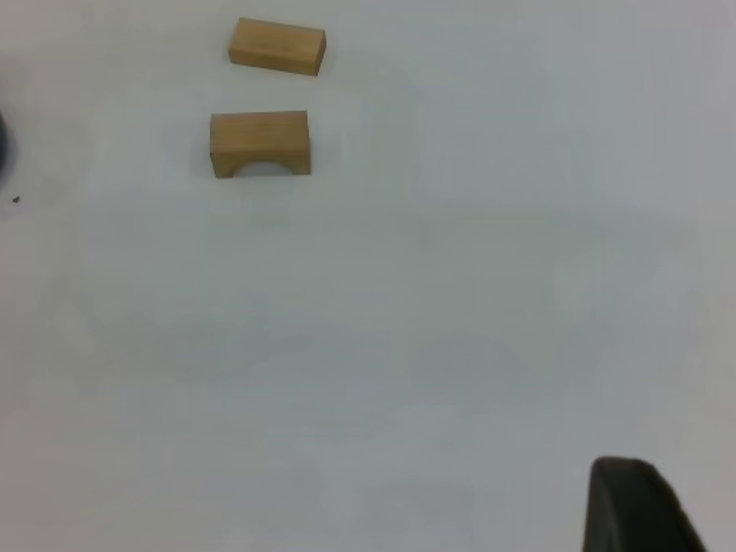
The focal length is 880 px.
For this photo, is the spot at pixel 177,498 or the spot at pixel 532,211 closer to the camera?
spot at pixel 177,498
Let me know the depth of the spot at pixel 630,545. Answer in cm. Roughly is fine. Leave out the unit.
10
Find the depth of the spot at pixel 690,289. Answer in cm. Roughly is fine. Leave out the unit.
53
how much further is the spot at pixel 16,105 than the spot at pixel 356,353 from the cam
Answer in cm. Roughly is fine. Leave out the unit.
9
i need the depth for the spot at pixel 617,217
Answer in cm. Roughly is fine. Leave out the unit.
55
